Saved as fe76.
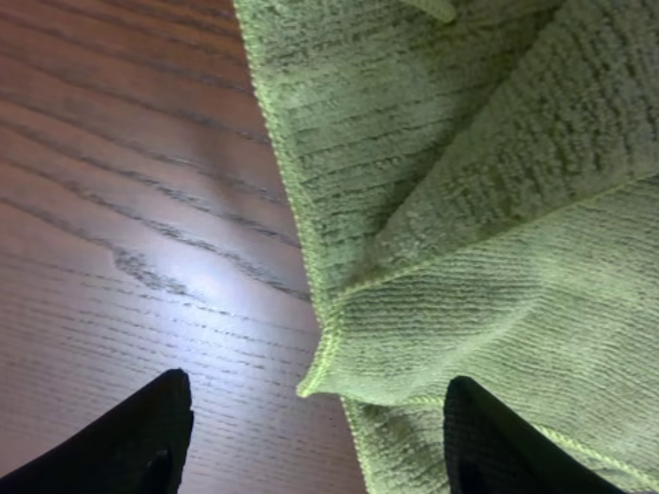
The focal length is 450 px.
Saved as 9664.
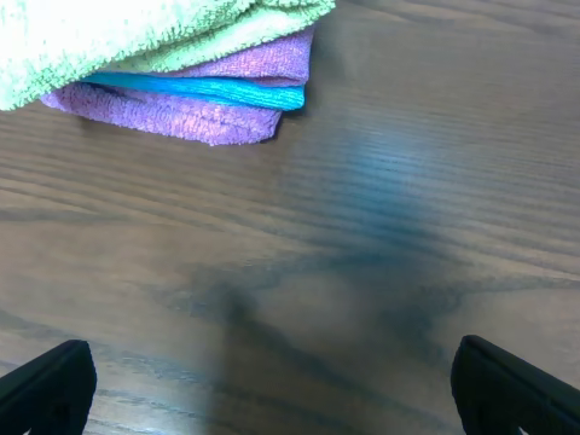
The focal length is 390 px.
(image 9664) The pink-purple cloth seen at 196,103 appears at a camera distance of 23 cm.
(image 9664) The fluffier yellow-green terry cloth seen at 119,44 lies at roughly 16 cm from the camera.
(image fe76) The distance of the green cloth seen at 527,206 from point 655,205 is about 5 cm.
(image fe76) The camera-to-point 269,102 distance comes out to 13 cm.
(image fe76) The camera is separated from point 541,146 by 10 cm.
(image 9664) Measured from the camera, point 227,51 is 18 cm away.
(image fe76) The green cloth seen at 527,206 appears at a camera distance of 11 cm.
